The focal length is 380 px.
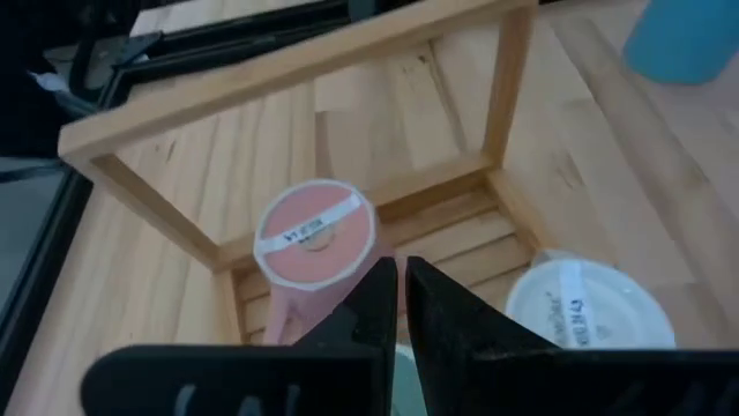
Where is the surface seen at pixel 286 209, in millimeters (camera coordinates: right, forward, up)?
(-50, 221, 1)

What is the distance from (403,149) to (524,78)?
15.3 centimetres

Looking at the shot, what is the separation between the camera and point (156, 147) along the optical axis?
40.8 centimetres

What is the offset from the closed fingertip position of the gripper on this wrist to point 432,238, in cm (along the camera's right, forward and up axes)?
(3.8, 19.1, -0.2)

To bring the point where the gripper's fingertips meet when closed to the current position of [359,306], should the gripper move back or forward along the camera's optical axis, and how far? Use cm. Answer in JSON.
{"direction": "back", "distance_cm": 3.6}

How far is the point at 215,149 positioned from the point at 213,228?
0.322ft

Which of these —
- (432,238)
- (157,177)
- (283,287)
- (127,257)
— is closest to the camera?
(283,287)

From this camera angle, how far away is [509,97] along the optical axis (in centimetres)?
24.3

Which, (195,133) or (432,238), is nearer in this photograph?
(432,238)

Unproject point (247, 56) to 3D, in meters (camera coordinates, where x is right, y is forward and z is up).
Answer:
(-0.163, 0.486, 0.203)

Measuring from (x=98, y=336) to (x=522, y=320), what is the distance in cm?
32.4

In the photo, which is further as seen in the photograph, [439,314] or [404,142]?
[404,142]

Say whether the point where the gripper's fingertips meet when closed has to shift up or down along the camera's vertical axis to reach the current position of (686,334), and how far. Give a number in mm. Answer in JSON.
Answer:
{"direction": "down", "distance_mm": 61}

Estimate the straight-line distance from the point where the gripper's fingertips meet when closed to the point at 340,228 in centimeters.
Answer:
10.2

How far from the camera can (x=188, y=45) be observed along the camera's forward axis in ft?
1.683

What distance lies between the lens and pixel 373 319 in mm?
68

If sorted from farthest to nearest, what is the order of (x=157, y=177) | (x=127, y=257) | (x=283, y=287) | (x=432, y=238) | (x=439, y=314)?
(x=157, y=177) > (x=127, y=257) > (x=432, y=238) > (x=283, y=287) > (x=439, y=314)

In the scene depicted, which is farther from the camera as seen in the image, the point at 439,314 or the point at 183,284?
the point at 183,284

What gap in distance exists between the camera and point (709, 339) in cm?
23.9

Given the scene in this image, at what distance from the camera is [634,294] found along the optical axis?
155 mm

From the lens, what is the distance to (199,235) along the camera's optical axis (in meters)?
0.269

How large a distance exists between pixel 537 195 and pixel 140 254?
0.354m

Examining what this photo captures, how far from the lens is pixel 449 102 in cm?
38.1

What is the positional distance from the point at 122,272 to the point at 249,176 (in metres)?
0.140

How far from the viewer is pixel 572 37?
40.6 cm

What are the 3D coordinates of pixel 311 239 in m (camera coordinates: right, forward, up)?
(-0.034, 0.208, -0.016)

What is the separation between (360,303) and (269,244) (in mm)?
147
